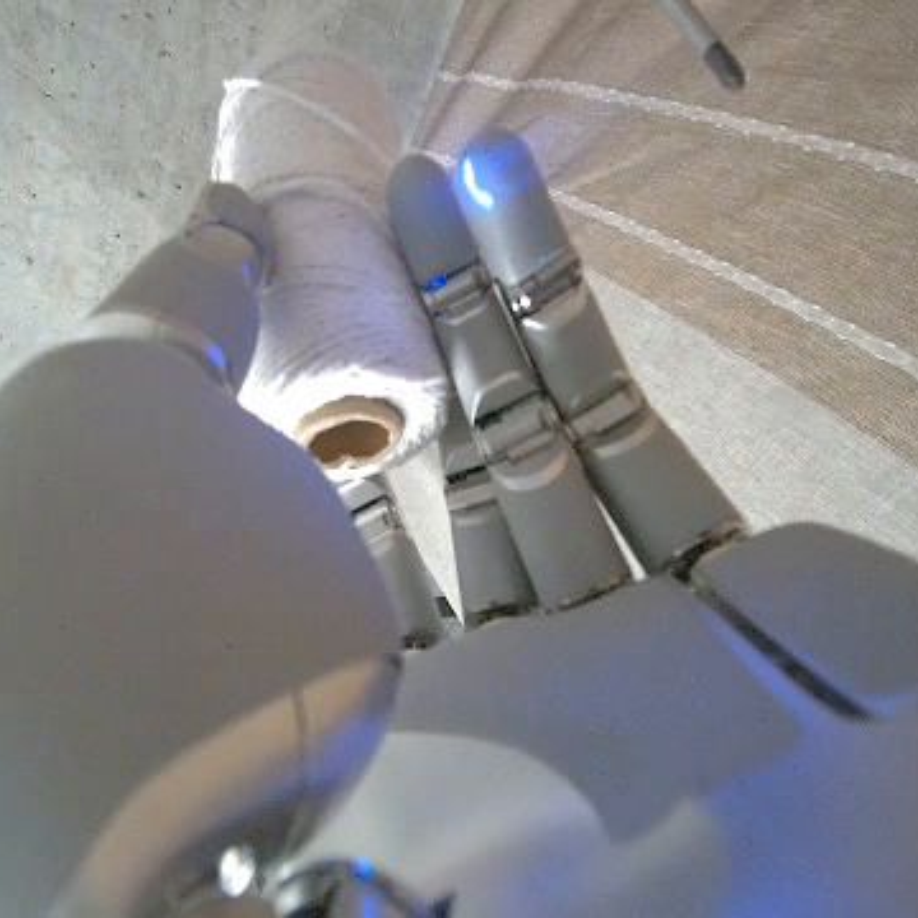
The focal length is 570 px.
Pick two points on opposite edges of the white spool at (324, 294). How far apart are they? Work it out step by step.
Real size ≈ 10.5 cm
Opposite edges: (277, 57), (360, 474)
Size in pixels = sqrt((360 - 277)^2 + (474 - 57)^2) = 425 px
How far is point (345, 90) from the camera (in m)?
0.148
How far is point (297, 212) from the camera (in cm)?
12.4
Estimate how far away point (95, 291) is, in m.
0.919
